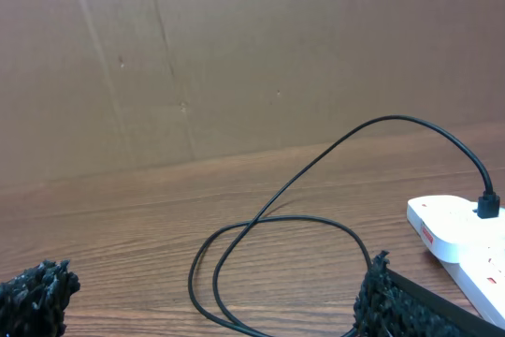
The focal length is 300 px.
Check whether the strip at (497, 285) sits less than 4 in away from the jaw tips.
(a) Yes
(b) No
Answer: (b)
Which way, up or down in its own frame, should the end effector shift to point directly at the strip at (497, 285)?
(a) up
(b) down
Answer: (b)
